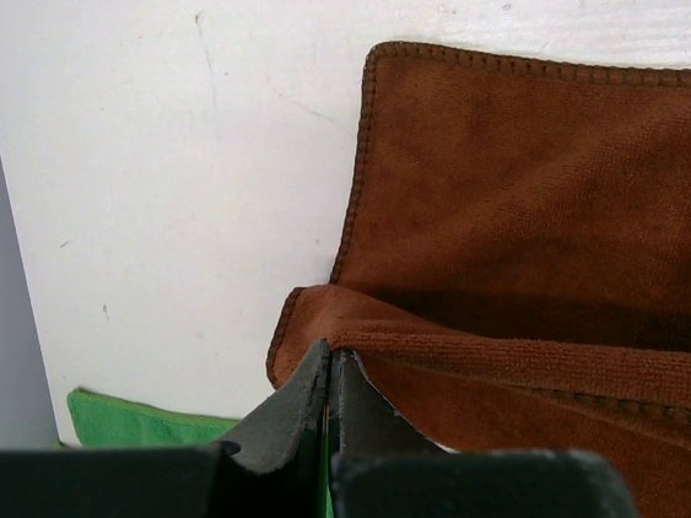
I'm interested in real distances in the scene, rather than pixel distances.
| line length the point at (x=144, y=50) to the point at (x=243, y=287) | 12.5 centimeters |
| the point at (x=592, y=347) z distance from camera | 13.6 centimeters |
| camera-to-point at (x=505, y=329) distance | 17.8 centimeters |
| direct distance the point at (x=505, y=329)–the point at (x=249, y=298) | 12.7 centimeters |
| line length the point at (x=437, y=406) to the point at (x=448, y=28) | 14.1 centimeters |
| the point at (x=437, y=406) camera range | 18.6 centimeters |
